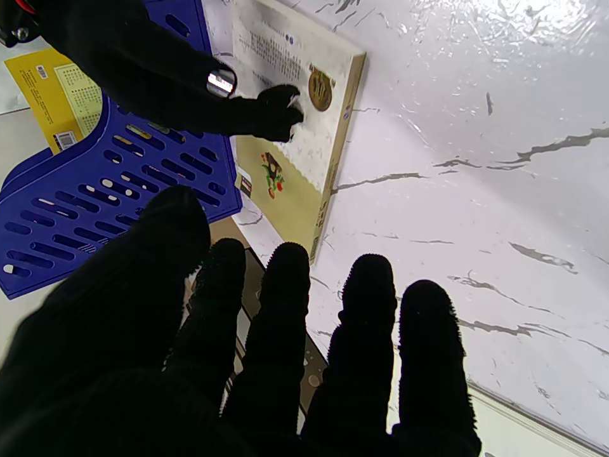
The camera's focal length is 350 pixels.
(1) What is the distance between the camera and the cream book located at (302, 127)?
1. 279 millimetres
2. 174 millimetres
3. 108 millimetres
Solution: 1
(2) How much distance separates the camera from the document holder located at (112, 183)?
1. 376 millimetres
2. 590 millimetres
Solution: 1
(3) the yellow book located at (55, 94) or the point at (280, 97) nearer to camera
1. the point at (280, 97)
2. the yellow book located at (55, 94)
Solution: 1
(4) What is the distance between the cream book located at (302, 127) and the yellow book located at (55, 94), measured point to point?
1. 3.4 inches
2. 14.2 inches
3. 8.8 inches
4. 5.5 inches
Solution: 2
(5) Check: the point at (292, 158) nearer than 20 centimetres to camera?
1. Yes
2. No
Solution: 2
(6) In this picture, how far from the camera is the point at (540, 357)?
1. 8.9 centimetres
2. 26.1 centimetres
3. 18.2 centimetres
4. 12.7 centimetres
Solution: 3
